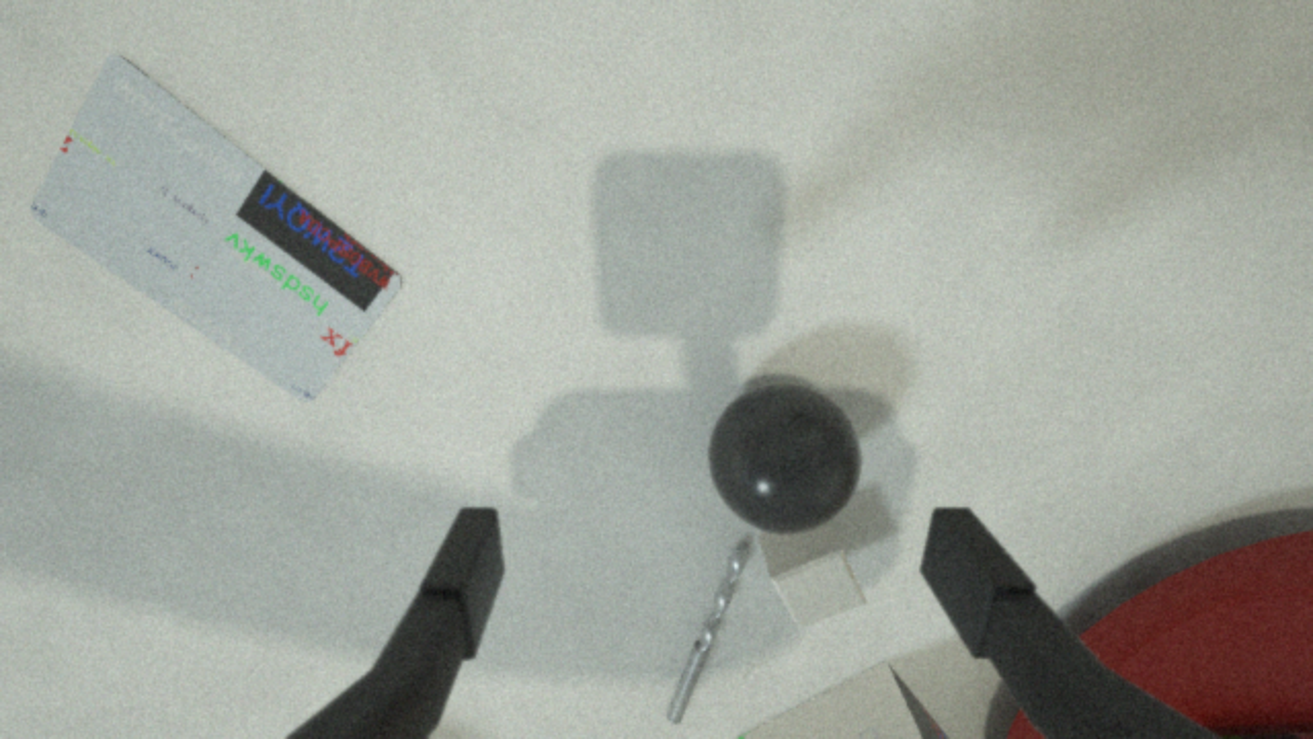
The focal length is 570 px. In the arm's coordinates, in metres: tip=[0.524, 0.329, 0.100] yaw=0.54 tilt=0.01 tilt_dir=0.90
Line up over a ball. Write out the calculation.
Ball: pixel (784, 458)
Spot straight below the gripper: (683, 360)
Offset right in the picture ≈ 0.023 m
Offset up in the picture ≈ -0.012 m
Picture right, in the arm's axes = (cos(yaw), sin(yaw)) = (cos(0.54), sin(0.54)) = (0.858, 0.514)
Picture up, in the arm's axes = (-sin(yaw), cos(yaw)) = (-0.514, 0.858)
Move = offset right · picture right + offset up · picture up = 0.023 · (0.858, 0.514) + (-0.012) · (-0.514, 0.858) = (0.026, 0.002) m
Goal = tip + move = (0.524, 0.329) + (0.026, 0.002) = (0.550, 0.331) m
Distance to move = √(0.026² + 0.002²) = 0.026 m
Lined up already (within 0.02 m)? 0.026 ≥ 0.02, so no
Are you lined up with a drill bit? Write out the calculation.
Drill bit: pixel (706, 637)
Spot straight below the gripper: (683, 360)
Offset right in the picture ≈ 0.010 m
Offset up in the picture ≈ -0.108 m
Picture right, in the arm's axes = (cos(yaw), sin(yaw)) = (cos(0.54), sin(0.54)) = (0.858, 0.514)
Picture up, in the arm's axes = (-sin(yaw), cos(yaw)) = (-0.514, 0.858)
Move = offset right · picture right + offset up · picture up = 0.010 · (0.858, 0.514) + (-0.108) · (-0.514, 0.858) = (0.064, -0.088) m
Goal = tip + move = (0.524, 0.329) + (0.064, -0.088) = (0.588, 0.241) m
Distance to move = √(0.064² + (-0.088)²) = 0.109 m
Lined up (within 0.02 m)? 0.109 ≥ 0.02, so no
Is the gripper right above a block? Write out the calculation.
Block: pixel (811, 573)
Spot straight below the gripper: (683, 360)
Offset right in the picture ≈ 0.040 m
Offset up in the picture ≈ -0.062 m
Picture right, in the arm's axes = (cos(yaw), sin(yaw)) = (cos(0.54), sin(0.54)) = (0.858, 0.514)
Picture up, in the arm's axes = (-sin(yaw), cos(yaw)) = (-0.514, 0.858)
Move = offset right · picture right + offset up · picture up = 0.040 · (0.858, 0.514) + (-0.062) · (-0.514, 0.858) = (0.066, -0.033) m
Goal = tip + move = (0.524, 0.329) + (0.066, -0.033) = (0.590, 0.296) m
Distance to move = √(0.066² + (-0.033)²) = 0.074 m
Lined up (within 0.02 m)? 0.074 ≥ 0.02, so no
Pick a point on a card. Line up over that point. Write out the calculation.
Card: pixel (210, 232)
Spot straight below the gripper: (683, 360)
Offset right in the picture ≈ -0.133 m
Offset up in the picture ≈ 0.038 m
Picture right, in the arm's axes = (cos(yaw), sin(yaw)) = (cos(0.54), sin(0.54)) = (0.858, 0.514)
Picture up, in the arm's axes = (-sin(yaw), cos(yaw)) = (-0.514, 0.858)
Move = offset right · picture right + offset up · picture up = -0.133 · (0.858, 0.514) + 0.038 · (-0.514, 0.858) = (-0.134, -0.036) m
Goal = tip + move = (0.524, 0.329) + (-0.134, -0.036) = (0.390, 0.293) m
Distance to move = √((-0.134)² + (-0.036)²) = 0.139 m
Lined up already (within 0.02 m)? 0.139 ≥ 0.02, so no
